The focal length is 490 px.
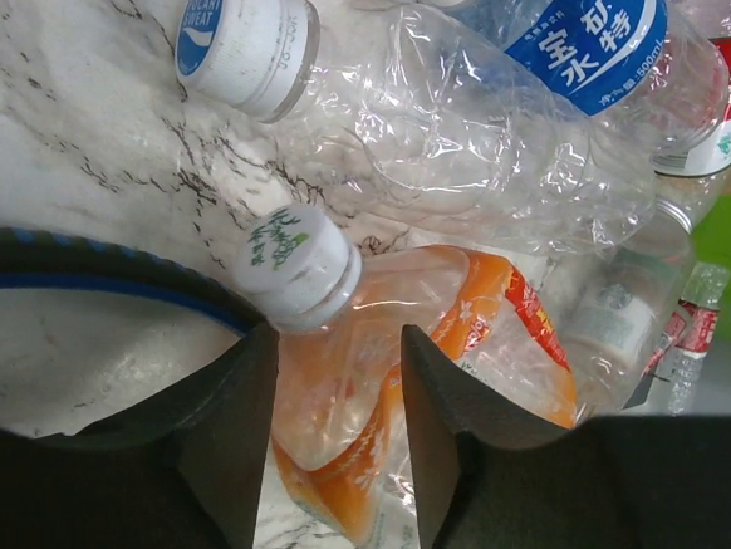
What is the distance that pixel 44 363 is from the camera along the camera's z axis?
0.128 metres

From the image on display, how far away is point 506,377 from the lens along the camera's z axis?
0.197 metres

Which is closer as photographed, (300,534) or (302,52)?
(302,52)

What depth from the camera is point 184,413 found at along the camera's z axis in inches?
3.19

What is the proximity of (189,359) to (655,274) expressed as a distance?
0.992ft

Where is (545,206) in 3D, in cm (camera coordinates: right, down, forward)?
(6.8, -2.6, 18.6)

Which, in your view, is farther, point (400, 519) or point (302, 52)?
point (400, 519)

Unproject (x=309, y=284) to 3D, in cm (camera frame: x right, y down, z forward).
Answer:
(-1.5, 0.3, 13.0)

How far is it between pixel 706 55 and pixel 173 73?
0.856 feet

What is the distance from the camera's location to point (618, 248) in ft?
1.170

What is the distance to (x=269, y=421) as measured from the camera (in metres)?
0.126

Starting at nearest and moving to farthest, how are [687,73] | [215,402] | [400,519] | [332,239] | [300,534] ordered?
1. [215,402]
2. [332,239]
3. [400,519]
4. [300,534]
5. [687,73]

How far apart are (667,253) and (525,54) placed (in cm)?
20.7

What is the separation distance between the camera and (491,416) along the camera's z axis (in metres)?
0.079

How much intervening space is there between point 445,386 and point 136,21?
11.6 centimetres

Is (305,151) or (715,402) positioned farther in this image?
(715,402)

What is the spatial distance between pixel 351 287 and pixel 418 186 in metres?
0.039

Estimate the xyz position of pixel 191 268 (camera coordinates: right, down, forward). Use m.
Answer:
(-0.053, -0.002, 0.150)

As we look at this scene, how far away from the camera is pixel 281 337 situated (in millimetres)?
153

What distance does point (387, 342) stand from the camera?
14.9 cm

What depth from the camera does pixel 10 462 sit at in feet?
0.128

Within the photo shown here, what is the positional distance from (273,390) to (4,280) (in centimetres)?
6.9

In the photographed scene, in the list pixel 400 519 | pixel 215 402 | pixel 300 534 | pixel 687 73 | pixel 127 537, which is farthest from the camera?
pixel 687 73
